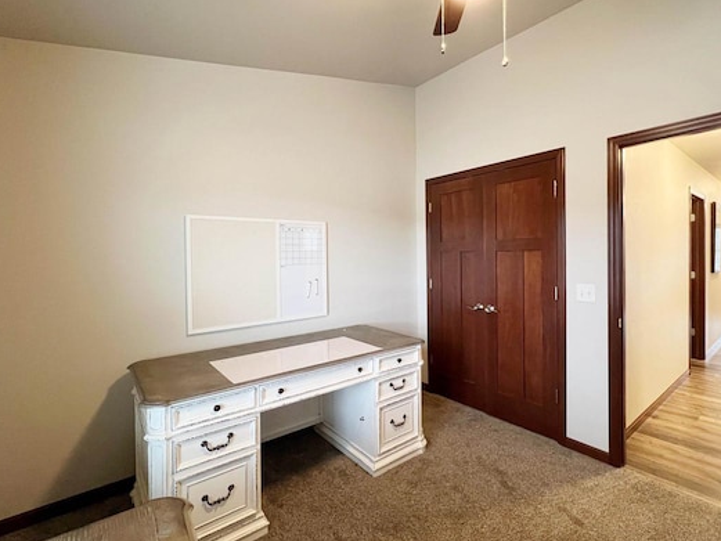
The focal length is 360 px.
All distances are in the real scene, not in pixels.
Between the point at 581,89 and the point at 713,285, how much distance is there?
165 inches

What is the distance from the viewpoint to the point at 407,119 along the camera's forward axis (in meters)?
3.38

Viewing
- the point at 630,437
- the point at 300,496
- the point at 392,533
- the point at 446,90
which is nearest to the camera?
the point at 392,533

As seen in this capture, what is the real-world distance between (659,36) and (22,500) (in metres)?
4.28

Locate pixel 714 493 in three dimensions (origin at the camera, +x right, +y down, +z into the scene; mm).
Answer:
(2009, 1259, 1902)

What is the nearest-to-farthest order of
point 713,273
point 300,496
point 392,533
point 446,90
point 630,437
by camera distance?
point 392,533
point 300,496
point 630,437
point 446,90
point 713,273

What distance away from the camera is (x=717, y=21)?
5.26 feet

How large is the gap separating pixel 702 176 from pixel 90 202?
6155 mm

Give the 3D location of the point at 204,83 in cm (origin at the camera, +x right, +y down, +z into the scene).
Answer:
(-104, -126, 250)

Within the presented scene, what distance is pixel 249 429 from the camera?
1872mm

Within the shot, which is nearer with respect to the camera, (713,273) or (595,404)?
(595,404)

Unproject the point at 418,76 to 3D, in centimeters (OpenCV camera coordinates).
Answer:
(53, -173, 312)

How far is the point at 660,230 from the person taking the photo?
118 inches

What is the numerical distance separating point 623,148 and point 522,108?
765mm

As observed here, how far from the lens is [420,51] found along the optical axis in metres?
2.65

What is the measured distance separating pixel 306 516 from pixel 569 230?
2.32 m

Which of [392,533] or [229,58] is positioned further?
[229,58]

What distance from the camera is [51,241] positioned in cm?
215

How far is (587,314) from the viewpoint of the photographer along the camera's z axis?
223 centimetres

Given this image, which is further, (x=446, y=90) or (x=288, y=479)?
(x=446, y=90)

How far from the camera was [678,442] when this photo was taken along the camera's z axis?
2434 millimetres

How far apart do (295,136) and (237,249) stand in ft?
3.22

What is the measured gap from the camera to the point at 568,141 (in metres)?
2.27
